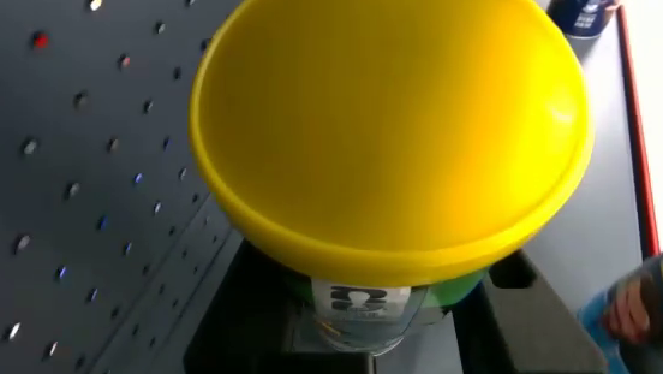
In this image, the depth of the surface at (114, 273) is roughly 20.7 centimetres.
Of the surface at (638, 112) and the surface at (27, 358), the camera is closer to the surface at (27, 358).
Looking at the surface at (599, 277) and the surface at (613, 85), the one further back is the surface at (613, 85).
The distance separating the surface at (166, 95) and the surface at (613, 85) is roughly 40.4 centimetres.
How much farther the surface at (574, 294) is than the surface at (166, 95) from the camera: 3.5 centimetres.
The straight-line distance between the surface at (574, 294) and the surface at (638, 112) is 21.0 centimetres.
